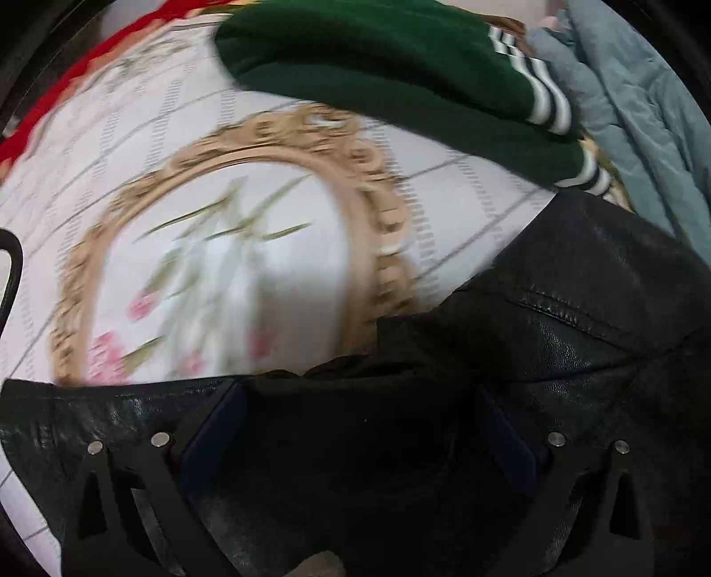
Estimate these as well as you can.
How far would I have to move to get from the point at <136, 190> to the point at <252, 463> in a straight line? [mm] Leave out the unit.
207
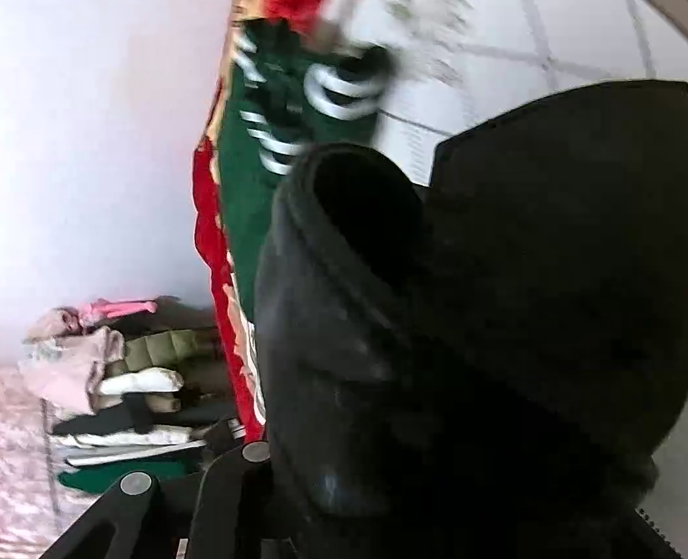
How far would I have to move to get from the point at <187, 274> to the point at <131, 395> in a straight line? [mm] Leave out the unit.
674
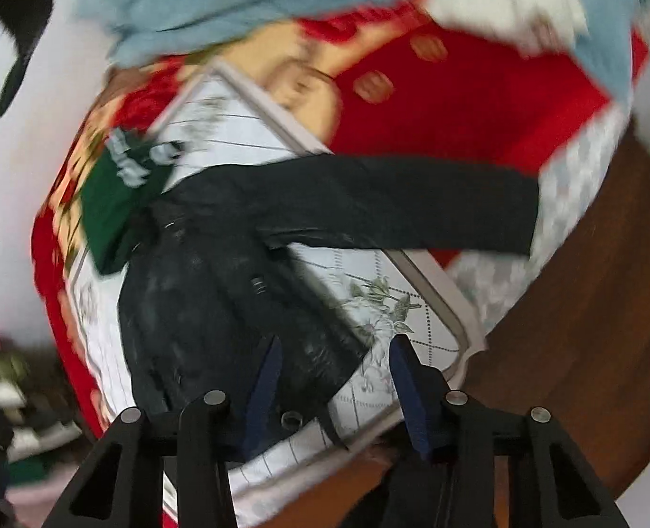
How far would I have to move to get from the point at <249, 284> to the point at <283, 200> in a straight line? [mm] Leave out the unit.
132
